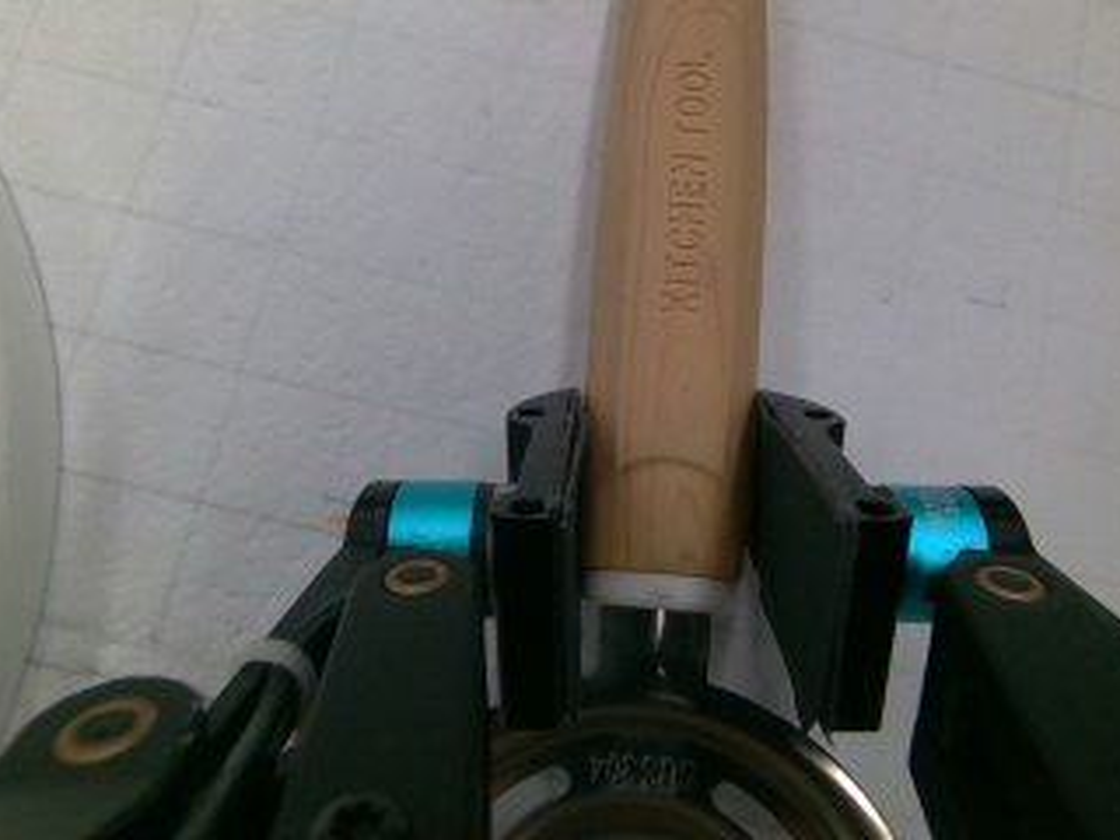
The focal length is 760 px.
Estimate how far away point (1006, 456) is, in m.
0.114
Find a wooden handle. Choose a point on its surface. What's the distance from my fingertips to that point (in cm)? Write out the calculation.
Where the fingertips would meet: at (664, 462), depth ~ 11.2 cm
Wooden handle: at (673, 309), depth ~ 8.8 cm
Forward = object depth - fingertip depth = 8.8 - 11.2 = -2.4 cm
Right of the fingertips ~ -0.1 cm
Down from the fingertips ~ -1.9 cm
Total distance = sqrt(forward**2 + right**2 + down**2) = sqrt((-2.4)**2 + (-0.1)**2 + (-1.9)**2) = 3.1 cm
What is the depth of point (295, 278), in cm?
11.2
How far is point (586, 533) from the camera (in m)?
0.086
